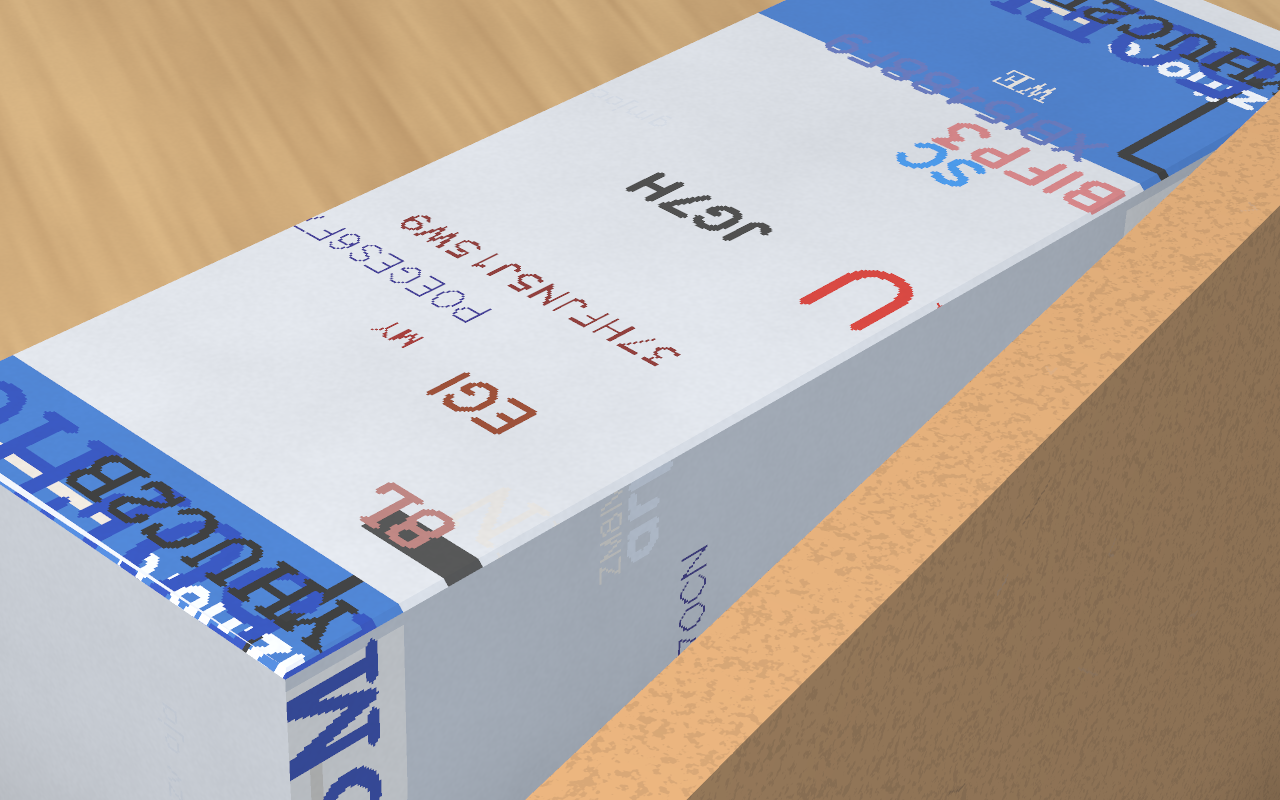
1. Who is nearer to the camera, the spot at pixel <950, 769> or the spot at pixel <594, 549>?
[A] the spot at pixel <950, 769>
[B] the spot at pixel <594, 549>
A
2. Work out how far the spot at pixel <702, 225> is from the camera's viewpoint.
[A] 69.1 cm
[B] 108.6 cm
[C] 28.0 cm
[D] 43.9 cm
D
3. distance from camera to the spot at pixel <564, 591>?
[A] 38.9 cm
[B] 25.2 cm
A
